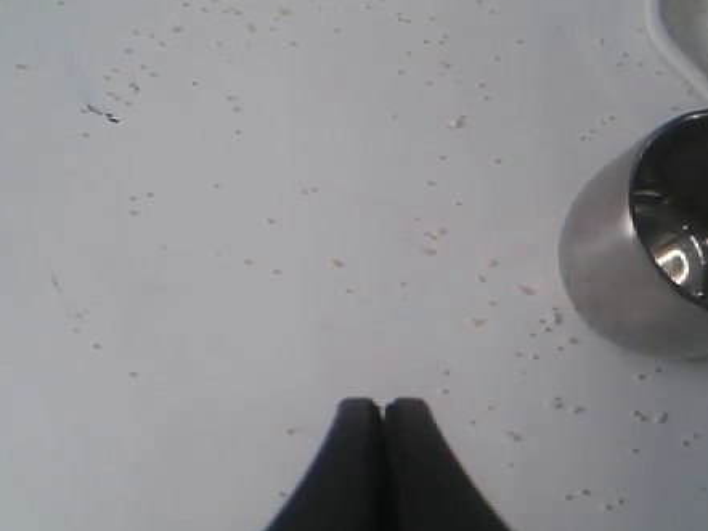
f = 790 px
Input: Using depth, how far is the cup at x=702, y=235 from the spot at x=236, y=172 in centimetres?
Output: 18.5 cm
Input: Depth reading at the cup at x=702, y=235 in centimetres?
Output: 30.4 cm
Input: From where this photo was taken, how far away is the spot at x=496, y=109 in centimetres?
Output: 33.8 cm
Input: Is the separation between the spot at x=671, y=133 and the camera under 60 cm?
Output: yes
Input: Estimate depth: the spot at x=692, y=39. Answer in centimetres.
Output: 35.3 cm
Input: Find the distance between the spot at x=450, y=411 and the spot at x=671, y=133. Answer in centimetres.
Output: 12.7 cm
